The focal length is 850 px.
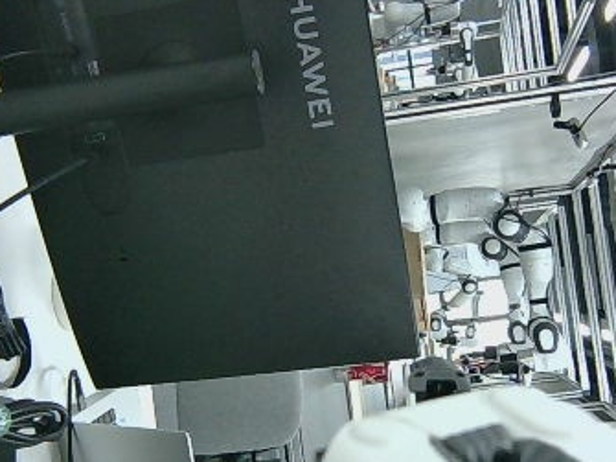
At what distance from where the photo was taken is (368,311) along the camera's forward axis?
29.03 inches

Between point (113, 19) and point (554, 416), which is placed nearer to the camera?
point (554, 416)

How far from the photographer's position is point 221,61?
65.6 cm

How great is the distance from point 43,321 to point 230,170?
0.347 metres

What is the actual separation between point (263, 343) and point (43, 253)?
0.339 metres

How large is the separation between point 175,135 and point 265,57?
104mm

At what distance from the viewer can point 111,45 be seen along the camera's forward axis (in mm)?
724

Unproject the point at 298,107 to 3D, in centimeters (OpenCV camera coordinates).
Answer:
(-0.7, -9.9, 70.0)

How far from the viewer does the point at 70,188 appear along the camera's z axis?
0.776m

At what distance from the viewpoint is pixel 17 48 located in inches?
29.48

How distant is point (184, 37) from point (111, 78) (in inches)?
3.23

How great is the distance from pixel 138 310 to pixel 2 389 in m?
0.170

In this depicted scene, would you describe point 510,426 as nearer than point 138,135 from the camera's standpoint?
Yes

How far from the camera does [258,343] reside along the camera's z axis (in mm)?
772

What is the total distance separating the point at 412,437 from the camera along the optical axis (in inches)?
4.14

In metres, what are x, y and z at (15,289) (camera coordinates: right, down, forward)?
(-0.301, 0.062, 0.898)

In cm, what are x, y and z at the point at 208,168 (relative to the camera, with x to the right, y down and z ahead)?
(-8.3, -5.2, 73.5)

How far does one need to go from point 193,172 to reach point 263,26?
136 millimetres

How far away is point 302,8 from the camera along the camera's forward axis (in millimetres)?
679

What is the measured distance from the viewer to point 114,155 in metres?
0.751

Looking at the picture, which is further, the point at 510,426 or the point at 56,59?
the point at 56,59
